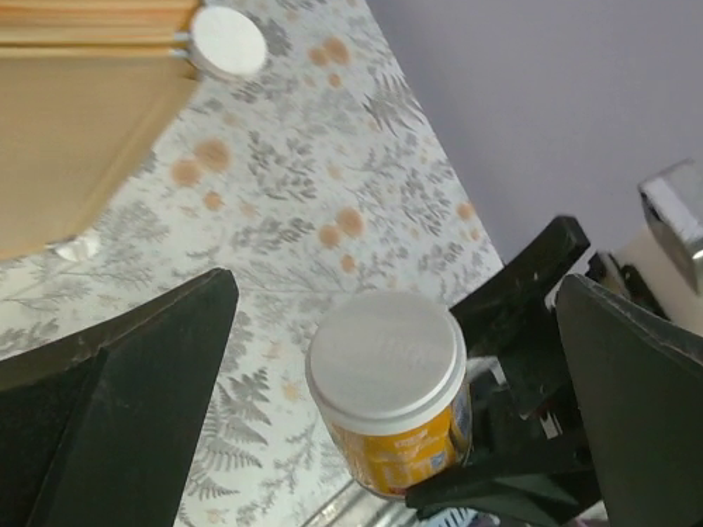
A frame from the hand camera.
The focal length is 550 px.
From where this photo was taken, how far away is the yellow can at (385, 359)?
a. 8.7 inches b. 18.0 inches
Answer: a. 8.7 inches
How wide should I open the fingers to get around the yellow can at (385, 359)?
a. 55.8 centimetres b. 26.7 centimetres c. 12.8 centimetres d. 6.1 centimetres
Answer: d. 6.1 centimetres
